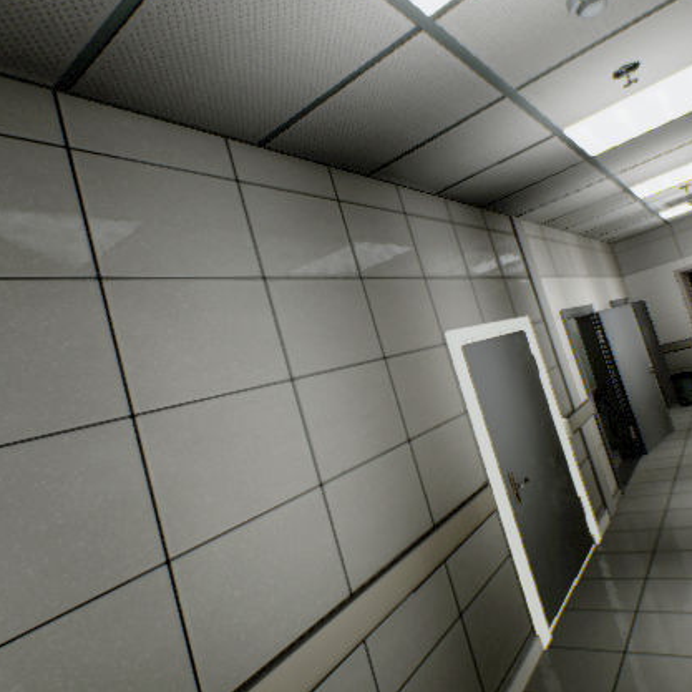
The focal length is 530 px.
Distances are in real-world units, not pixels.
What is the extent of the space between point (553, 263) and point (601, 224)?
1936mm

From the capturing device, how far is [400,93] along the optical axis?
2.55 metres

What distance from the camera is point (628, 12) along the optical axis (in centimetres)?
244

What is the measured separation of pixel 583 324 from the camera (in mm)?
7581

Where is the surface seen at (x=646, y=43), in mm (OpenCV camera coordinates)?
(1559, -1575, 2790)

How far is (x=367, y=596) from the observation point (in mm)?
2347

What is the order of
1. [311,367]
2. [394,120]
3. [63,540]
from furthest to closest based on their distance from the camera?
1. [394,120]
2. [311,367]
3. [63,540]

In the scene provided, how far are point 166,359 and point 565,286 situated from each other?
239 inches

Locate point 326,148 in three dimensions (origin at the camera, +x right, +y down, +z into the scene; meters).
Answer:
(-0.11, -1.09, 2.89)

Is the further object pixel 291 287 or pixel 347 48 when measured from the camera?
pixel 291 287

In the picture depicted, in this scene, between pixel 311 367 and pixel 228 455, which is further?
pixel 311 367

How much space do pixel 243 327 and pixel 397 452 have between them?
1.18 meters

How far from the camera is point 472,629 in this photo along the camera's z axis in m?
3.02

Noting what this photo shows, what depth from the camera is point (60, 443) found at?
155 cm

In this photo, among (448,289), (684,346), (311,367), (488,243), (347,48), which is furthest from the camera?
(684,346)

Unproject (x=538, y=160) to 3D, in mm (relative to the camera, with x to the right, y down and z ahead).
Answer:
(1492, -1452, 4161)

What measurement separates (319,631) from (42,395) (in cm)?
135

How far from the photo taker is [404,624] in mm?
2574

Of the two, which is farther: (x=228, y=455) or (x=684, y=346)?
(x=684, y=346)

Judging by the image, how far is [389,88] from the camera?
97.4 inches

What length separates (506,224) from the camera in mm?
5666

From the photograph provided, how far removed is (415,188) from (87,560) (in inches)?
130

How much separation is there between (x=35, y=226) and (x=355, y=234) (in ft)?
6.19
